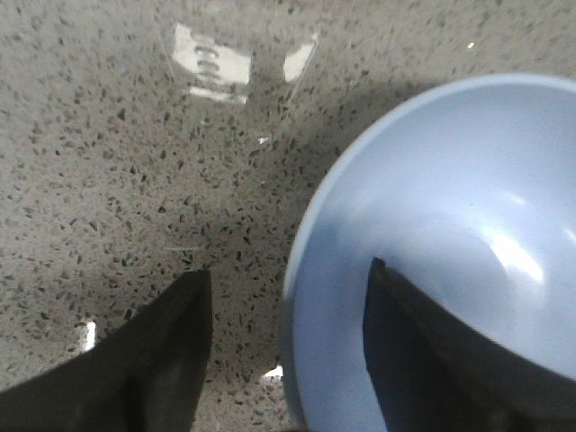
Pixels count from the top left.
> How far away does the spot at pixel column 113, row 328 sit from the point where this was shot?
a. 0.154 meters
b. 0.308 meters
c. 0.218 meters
a. 0.154 meters
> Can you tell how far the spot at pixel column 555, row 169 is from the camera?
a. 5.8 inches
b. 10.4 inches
a. 5.8 inches
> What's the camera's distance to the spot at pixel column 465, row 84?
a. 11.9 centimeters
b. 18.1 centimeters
a. 11.9 centimeters
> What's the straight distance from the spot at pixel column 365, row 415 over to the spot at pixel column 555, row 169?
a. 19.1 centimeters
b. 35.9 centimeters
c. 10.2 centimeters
c. 10.2 centimeters
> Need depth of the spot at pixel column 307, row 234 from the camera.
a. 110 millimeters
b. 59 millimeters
a. 110 millimeters
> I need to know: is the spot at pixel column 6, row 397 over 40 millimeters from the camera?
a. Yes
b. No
a. Yes
